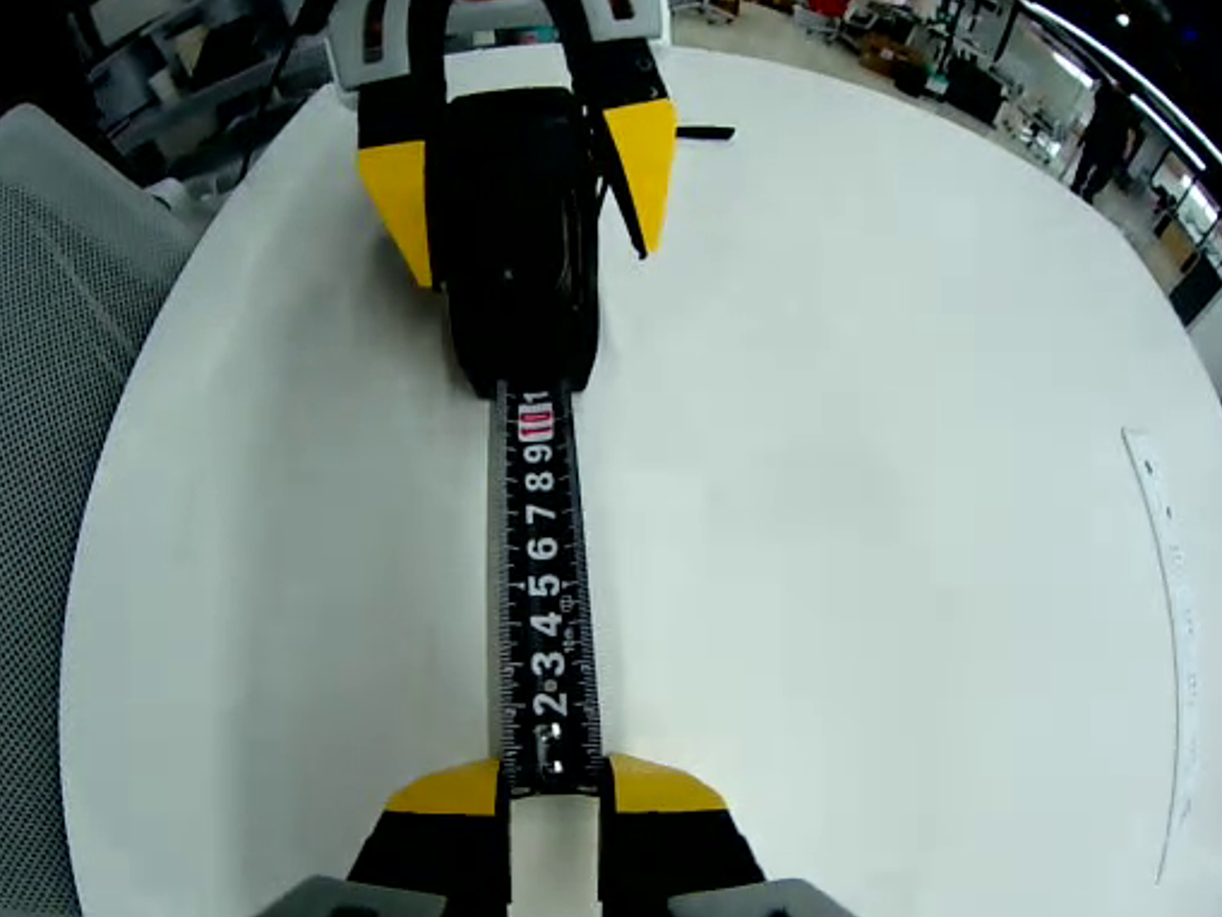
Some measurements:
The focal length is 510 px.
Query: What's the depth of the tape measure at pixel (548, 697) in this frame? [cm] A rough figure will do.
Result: 11 cm
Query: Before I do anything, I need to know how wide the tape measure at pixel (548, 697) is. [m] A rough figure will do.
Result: 0.02 m
